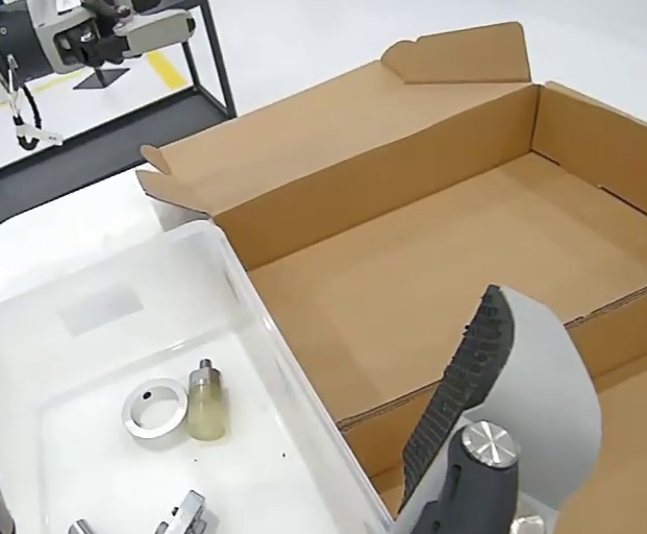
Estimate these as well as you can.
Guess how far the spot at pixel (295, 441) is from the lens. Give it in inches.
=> 12.7 inches.
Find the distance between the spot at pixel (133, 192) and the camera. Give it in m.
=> 0.564 meters.
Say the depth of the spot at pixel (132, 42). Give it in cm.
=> 34.4 centimeters.
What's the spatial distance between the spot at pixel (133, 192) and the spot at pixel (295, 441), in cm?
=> 37.4 centimeters.
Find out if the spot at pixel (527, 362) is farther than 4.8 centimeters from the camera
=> Yes.
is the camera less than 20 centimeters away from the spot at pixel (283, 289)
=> No.
